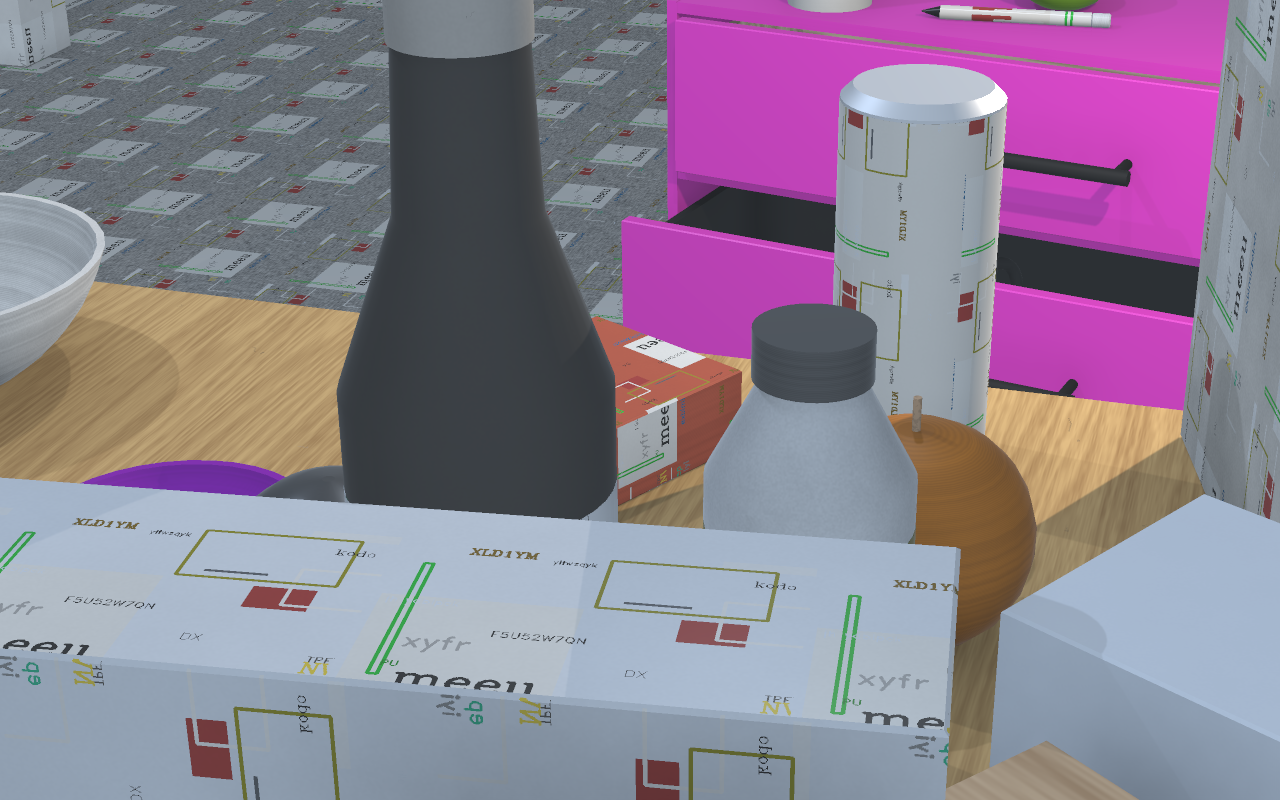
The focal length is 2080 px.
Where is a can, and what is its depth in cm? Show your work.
Location: (922, 230)
Opposite edges: (835, 241), (996, 252)
Apparent size = sqrt((996 - 835)^2 + (252 - 241)^2) = 161 px
Actual size: about 5.2 cm
Distance from the camera = focal length * actual size / apparent size = 2080 * 5.2 / 161 = 67.2 cm
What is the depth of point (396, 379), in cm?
42.4
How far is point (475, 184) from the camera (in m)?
0.41
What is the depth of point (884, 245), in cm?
65.9
